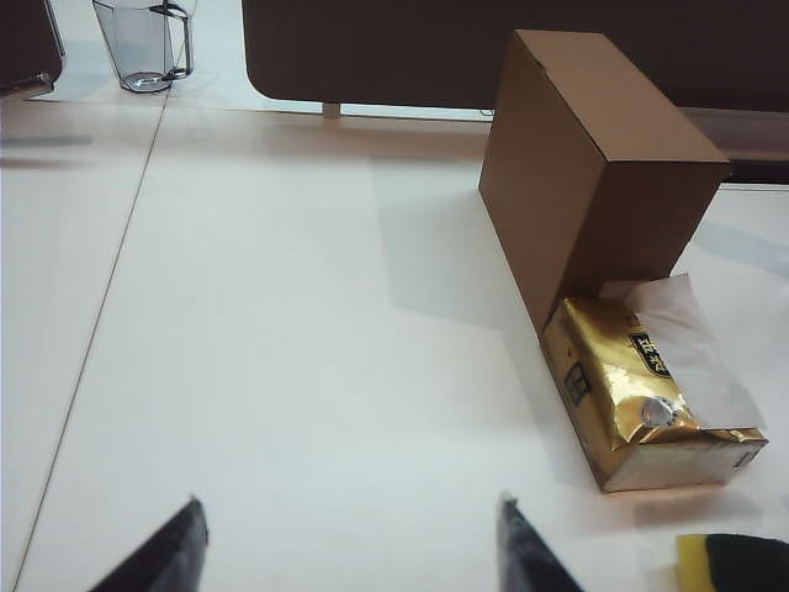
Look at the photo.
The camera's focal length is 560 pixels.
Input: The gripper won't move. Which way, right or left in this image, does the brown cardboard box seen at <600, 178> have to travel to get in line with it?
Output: left
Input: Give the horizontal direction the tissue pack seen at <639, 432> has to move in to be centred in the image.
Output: left
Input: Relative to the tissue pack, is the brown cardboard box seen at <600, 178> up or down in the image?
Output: up
